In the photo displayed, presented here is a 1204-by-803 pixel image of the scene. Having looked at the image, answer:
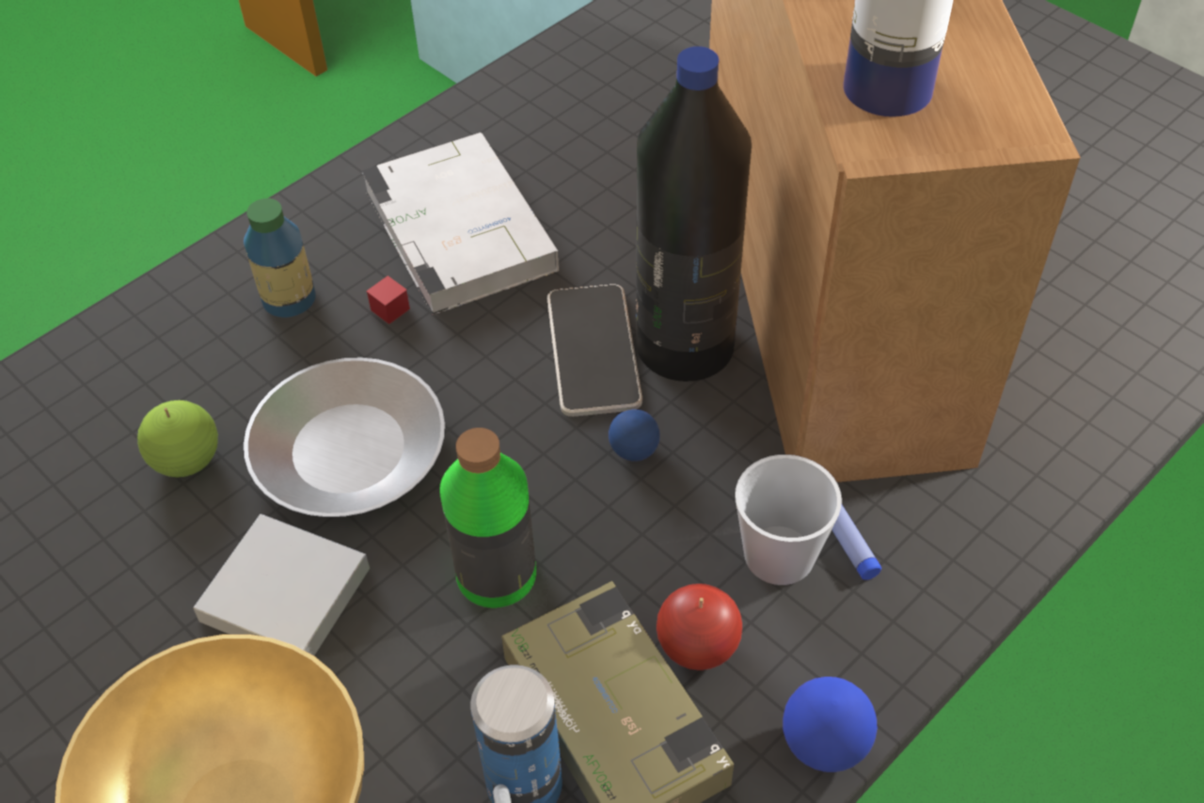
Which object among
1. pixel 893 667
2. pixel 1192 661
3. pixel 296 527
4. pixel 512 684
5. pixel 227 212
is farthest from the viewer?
pixel 227 212

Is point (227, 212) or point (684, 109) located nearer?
point (684, 109)

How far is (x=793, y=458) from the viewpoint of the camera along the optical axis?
105.3 cm

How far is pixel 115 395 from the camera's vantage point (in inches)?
47.57

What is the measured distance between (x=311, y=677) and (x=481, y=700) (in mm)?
159

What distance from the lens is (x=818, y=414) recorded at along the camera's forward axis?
3.483 ft

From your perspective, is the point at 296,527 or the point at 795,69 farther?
the point at 296,527

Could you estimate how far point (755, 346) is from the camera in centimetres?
123.1

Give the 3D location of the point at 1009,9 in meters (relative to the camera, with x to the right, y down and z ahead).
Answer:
(0.455, -0.437, 1.537)

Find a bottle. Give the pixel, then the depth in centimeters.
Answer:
(277,260), 120.8 centimeters

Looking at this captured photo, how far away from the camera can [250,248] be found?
1206 mm

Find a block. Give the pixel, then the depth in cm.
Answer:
[388, 300], 123.9 cm

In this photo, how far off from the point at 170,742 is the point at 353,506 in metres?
0.230

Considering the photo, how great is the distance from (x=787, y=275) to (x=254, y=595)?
1.573 ft

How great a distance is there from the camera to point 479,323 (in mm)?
1254

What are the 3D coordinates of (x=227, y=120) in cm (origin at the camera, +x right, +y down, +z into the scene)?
(-75.7, -56.7, 278.2)

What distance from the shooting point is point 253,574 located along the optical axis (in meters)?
1.065

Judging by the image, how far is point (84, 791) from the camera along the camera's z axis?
923 mm

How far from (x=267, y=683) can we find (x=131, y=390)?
1.163ft
